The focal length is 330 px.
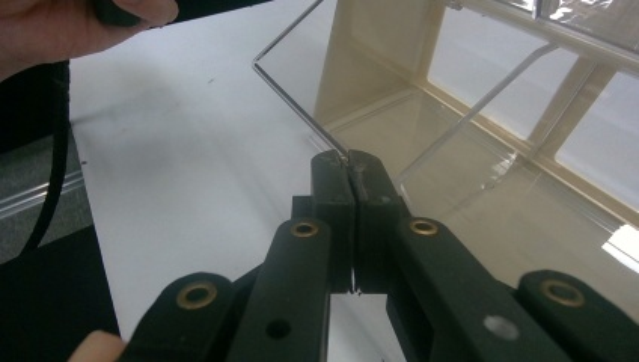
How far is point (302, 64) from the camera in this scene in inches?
13.82

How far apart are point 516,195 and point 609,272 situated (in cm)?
6.7

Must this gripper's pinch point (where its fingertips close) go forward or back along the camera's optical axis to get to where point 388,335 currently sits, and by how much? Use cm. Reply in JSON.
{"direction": "forward", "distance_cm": 6.1}

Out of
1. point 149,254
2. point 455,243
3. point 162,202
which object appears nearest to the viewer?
point 455,243

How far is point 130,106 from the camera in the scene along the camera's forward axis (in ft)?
1.010

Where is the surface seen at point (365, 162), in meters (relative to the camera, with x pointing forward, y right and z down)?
(0.110, 0.016, -0.007)

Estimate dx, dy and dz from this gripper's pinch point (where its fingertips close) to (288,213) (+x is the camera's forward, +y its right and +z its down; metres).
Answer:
(0.114, -0.029, 0.013)

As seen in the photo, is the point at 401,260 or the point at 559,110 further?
the point at 559,110

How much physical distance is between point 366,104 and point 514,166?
13.0 centimetres

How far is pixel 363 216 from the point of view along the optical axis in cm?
8.3

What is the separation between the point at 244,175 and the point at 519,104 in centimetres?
25.4

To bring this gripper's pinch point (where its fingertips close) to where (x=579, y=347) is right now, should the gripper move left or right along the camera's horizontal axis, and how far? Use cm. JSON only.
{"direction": "right", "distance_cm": 3.0}

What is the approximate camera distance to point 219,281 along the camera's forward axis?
62 millimetres

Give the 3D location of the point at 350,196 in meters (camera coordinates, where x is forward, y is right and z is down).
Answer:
(0.087, 0.009, 0.004)

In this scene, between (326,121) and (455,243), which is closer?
(455,243)

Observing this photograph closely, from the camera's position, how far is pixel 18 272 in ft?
1.012

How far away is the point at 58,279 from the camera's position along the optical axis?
30.0 cm

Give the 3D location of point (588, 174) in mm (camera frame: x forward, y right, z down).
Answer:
(249, 208, -6)

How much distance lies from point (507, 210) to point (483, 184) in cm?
2.4

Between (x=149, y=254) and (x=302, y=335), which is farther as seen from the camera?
(x=149, y=254)

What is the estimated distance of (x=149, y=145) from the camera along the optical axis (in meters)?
0.272

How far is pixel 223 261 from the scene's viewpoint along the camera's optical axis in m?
0.203

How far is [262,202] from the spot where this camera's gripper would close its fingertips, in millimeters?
130

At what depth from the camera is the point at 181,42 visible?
1.263 ft

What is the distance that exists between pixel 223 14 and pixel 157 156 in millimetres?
264

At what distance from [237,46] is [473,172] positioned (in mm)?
293

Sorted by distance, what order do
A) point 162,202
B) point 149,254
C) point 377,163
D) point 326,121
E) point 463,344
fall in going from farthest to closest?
point 326,121 → point 162,202 → point 149,254 → point 377,163 → point 463,344
